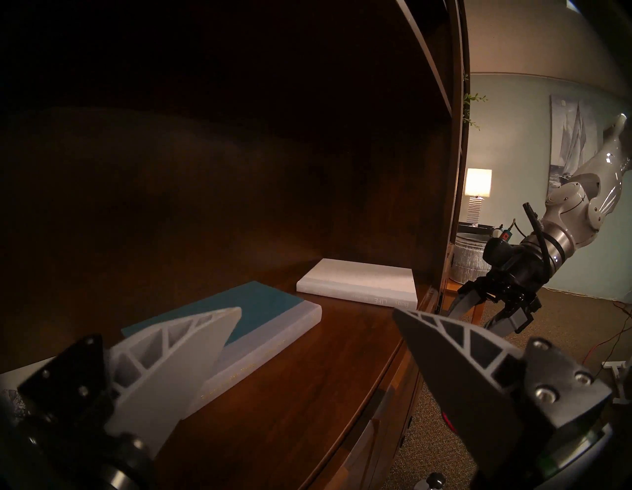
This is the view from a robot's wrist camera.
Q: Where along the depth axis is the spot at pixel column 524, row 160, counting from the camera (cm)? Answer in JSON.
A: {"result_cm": 243}
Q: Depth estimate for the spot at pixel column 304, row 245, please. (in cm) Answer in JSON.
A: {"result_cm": 60}
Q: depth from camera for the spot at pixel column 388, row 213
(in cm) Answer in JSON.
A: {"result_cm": 62}
